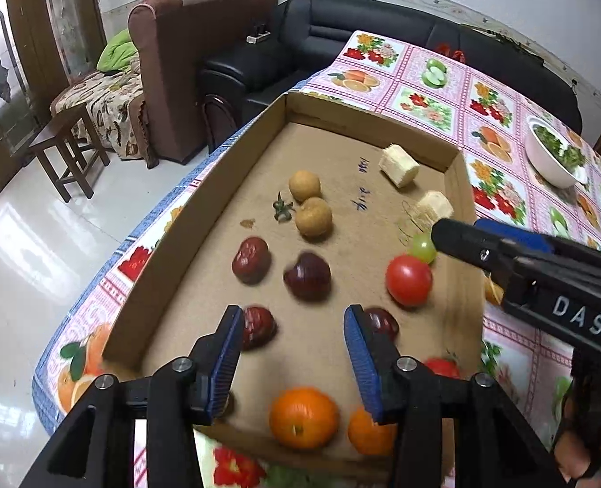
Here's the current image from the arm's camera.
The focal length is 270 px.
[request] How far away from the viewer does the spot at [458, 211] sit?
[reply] 22 centimetres
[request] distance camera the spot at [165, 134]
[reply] 121 centimetres
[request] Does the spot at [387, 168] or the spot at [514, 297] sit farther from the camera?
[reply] The spot at [387, 168]
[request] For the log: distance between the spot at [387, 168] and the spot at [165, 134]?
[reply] 134 centimetres
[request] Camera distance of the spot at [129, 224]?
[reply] 116 centimetres
